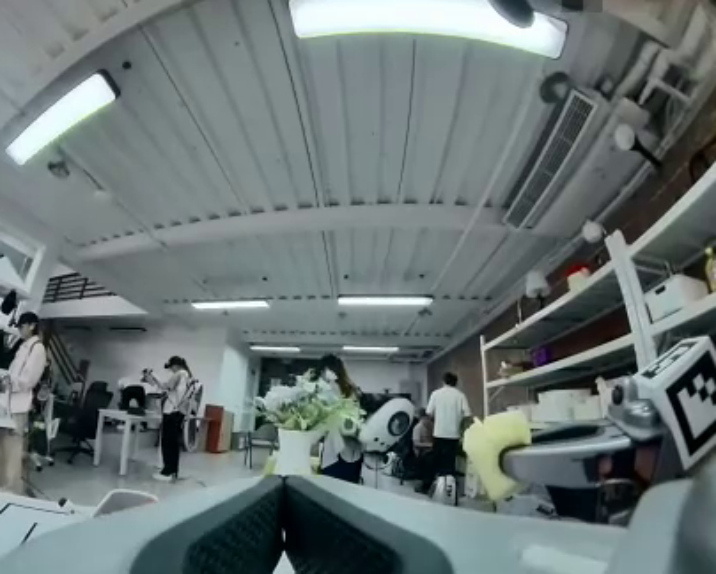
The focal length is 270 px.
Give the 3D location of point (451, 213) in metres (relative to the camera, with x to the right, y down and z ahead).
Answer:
(0.886, -0.700, 2.605)

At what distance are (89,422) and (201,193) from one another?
130.94 inches

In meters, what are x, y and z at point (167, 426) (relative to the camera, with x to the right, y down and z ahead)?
(-2.182, 1.601, 2.292)

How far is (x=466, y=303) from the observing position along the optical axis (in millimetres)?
4600

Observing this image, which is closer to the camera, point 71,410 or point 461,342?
point 71,410

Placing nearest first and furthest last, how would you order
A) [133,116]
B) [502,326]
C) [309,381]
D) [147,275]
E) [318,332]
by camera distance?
1. [309,381]
2. [133,116]
3. [147,275]
4. [502,326]
5. [318,332]

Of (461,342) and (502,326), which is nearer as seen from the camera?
(502,326)

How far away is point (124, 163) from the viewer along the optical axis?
1714mm

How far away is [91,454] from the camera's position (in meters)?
1.906

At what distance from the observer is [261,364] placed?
475.2 centimetres

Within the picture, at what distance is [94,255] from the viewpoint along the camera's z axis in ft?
8.004

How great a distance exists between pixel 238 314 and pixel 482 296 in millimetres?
4356

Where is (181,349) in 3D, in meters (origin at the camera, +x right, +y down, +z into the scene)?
(-3.373, 1.140, 4.285)

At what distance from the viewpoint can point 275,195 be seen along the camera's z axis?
7.890 ft

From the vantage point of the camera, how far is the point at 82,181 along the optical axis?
1.689m

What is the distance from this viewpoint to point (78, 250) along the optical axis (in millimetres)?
2399

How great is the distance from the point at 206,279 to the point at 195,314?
1.258 m

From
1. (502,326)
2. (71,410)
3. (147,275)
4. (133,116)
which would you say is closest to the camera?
(133,116)

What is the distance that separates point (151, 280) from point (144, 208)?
181.4cm

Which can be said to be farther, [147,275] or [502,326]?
[502,326]

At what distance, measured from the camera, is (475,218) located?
2.476 metres

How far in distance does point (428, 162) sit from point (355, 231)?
1.059 m

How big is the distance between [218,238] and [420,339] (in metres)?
4.045
